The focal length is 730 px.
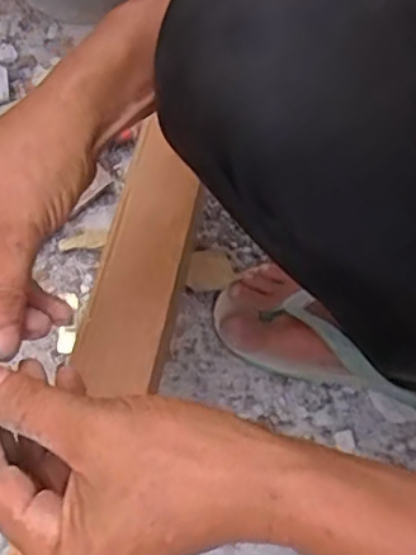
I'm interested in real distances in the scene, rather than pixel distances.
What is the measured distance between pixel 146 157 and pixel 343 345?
0.232 metres

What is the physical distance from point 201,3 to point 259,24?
0.038 metres

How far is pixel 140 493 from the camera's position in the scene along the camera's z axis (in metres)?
0.272

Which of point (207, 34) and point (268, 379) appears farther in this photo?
point (268, 379)

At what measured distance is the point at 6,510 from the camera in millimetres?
286

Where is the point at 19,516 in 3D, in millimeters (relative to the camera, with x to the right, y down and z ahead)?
(-74, 93, 285)

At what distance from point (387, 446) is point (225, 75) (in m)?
0.464

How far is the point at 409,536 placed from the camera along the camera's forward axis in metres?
0.270

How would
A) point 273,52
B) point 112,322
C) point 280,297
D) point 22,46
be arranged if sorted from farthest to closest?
point 22,46 > point 280,297 > point 112,322 > point 273,52

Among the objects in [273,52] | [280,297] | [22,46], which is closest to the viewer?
[273,52]

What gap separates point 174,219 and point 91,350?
10.8 centimetres

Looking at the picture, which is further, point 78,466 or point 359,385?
point 359,385

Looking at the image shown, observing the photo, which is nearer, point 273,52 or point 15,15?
point 273,52

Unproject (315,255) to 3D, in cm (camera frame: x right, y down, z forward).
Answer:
(5.2, -1.1, 36.2)

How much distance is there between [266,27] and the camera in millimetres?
276

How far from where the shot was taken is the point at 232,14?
0.933ft

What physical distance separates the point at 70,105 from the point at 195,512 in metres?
0.191

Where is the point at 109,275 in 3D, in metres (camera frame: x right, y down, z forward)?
(-0.065, -0.001, 0.473)

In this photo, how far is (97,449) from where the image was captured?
277mm

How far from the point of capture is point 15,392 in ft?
0.967

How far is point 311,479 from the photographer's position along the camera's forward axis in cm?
27.6

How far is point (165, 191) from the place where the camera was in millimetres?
501

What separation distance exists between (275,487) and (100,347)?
7.86 inches
